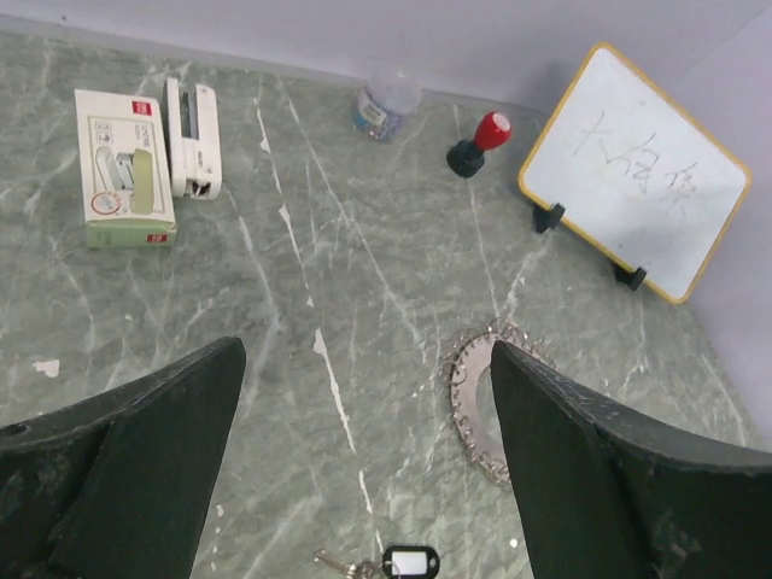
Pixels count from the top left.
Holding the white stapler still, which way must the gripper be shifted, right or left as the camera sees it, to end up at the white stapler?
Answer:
left
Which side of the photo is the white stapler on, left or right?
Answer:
left
